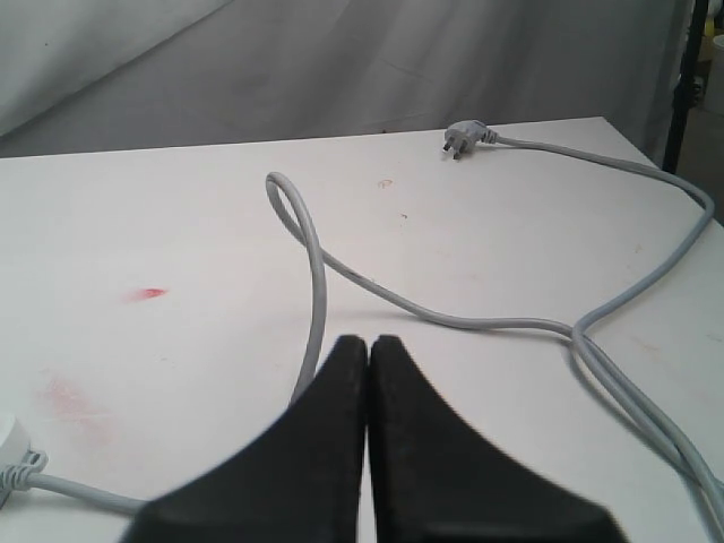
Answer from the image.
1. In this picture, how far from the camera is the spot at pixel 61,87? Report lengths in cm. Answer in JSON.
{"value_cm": 88.9}
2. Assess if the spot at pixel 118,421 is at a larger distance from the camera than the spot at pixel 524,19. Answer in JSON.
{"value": false}
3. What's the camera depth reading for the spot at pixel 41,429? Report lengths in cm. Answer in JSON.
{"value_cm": 33.7}
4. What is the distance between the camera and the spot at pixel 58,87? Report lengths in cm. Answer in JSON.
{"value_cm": 88.8}
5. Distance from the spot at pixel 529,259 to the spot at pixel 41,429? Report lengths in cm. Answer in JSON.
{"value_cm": 36.3}
